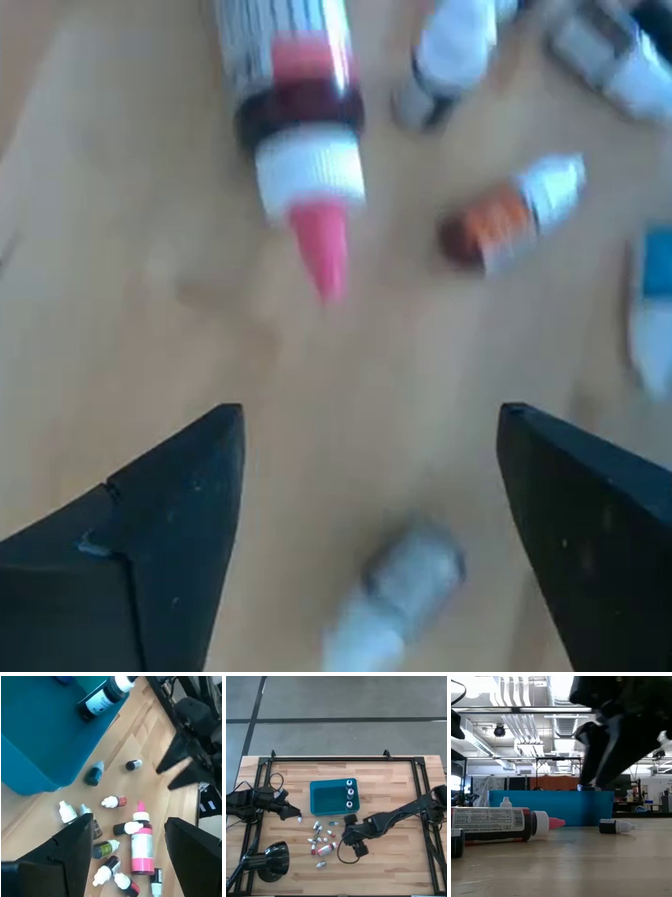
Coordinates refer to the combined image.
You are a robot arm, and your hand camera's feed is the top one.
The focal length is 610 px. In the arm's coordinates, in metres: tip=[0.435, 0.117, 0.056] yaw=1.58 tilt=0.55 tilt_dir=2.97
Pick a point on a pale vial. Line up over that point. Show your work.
Pale vial: pixel (387, 583)
Spot straight below the gripper: (341, 443)
Gap right in the image ≈ 0.011 m
Gap up in the image ≈ -0.036 m
Image right, in the arm's axes = (cos(yaw), sin(yaw)) = (cos(1.58), sin(1.58)) = (-0.009, 1.000)
Image up, in the arm's axes = (-sin(yaw), cos(yaw)) = (-1.000, -0.009)
Move = gap right × image right + gap up × image up = 0.011 × (-0.009, 1.000) + (-0.036) × (-1.000, -0.009) = (0.036, 0.011) m
New position = tip + move = (0.435, 0.117) + (0.036, 0.011) = (0.471, 0.128) m
Length of the move = √(0.036² + 0.011²) = 0.038 m
Lined up before the move (within 0.02 m)? 0.038 ≥ 0.02, so no
